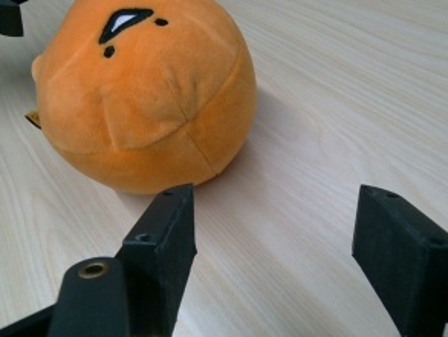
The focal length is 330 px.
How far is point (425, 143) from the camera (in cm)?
21.2
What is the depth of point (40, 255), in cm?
20.8
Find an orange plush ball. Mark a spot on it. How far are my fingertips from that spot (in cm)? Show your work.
Where the fingertips would meet: pixel (268, 209), depth ≈ 11.2 cm
Orange plush ball: pixel (142, 71), depth ≈ 14.6 cm
Ahead = object depth - fingertip depth = 14.6 - 11.2 = 3.4 cm
Right of the fingertips ≈ -5.3 cm
Down from the fingertips ≈ -5.8 cm
Total distance = √(ahead² + right² + down²) = √(3.4² + (-5.3)² + (-5.8)²) = 8.6 cm
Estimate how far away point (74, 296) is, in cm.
5.7
